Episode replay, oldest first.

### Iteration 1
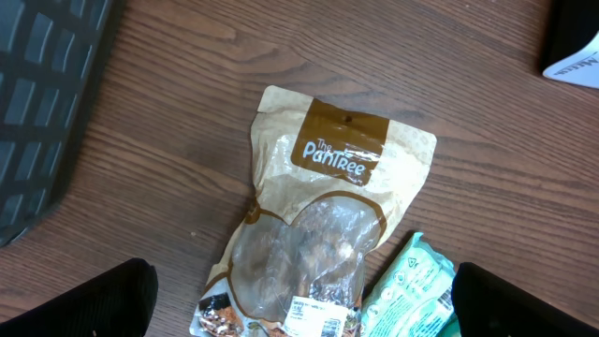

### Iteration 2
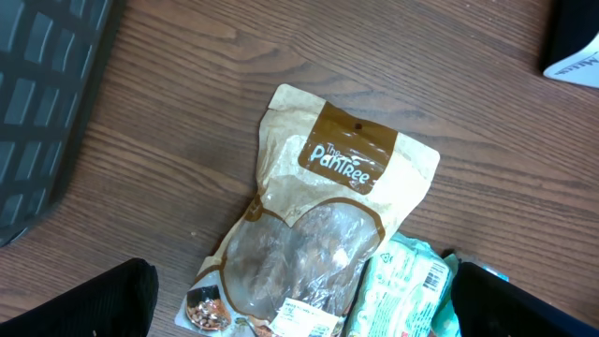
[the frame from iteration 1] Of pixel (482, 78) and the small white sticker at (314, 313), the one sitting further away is pixel (482, 78).
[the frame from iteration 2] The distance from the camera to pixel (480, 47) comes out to 285 mm.
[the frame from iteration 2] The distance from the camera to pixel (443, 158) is 289 mm.
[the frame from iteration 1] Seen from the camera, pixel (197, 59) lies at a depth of 266 mm.
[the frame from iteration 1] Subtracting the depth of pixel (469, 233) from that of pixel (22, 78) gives -133 mm.
